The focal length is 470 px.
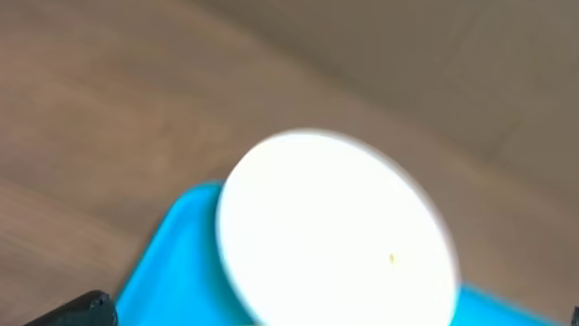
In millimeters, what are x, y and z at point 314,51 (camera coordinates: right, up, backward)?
(34, 145, -607)

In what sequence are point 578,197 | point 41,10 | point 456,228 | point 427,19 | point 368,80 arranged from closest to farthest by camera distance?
1. point 41,10
2. point 456,228
3. point 427,19
4. point 368,80
5. point 578,197

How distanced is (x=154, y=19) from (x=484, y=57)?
0.392 meters

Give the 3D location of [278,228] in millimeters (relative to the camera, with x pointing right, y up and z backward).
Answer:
(-6, -46, -336)

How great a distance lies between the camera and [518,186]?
61.6cm

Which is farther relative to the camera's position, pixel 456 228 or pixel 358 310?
pixel 456 228

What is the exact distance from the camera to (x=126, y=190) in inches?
12.83

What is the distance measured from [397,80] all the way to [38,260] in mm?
468

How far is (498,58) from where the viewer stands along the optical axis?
22.27 inches

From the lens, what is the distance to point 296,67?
0.577 meters

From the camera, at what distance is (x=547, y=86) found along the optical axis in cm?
57.4

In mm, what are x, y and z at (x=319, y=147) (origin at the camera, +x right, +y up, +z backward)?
(25, 13, -380)

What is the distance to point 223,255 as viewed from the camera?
11.28 inches

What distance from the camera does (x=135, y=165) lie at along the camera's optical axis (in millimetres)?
344

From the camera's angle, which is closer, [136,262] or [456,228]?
[136,262]

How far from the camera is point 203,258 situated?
307 millimetres

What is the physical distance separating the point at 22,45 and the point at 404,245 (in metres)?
0.338

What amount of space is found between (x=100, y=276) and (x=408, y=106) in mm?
465

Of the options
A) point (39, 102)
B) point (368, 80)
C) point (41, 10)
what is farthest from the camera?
point (368, 80)

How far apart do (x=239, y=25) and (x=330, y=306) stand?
394 mm

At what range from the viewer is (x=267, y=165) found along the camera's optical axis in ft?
1.145

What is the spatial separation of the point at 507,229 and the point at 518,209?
0.070 metres
